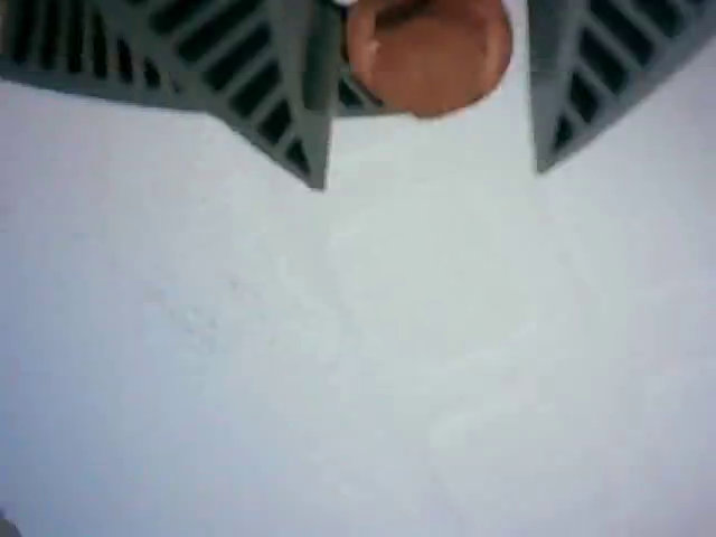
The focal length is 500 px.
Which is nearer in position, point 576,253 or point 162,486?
point 162,486

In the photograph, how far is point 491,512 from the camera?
0.263m

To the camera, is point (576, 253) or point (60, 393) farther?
point (576, 253)

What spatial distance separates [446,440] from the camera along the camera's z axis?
27.4cm

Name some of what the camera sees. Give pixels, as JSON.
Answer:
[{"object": "white sheet", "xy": [358, 370]}]

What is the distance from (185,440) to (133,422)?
0.084 ft

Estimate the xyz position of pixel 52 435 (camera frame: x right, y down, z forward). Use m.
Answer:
(-0.140, 0.077, 0.232)

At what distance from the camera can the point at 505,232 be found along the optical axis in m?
0.332

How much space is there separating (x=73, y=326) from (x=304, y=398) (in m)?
0.122

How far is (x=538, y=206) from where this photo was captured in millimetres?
332

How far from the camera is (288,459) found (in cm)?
25.1

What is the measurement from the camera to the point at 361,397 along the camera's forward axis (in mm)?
273

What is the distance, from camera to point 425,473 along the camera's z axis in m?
0.264

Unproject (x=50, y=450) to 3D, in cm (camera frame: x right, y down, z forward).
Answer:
(-13.9, 8.3, 23.0)

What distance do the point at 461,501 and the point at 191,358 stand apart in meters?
0.158

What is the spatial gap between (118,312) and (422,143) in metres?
0.207

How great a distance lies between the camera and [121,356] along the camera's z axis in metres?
0.254

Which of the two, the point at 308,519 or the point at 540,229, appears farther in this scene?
the point at 540,229
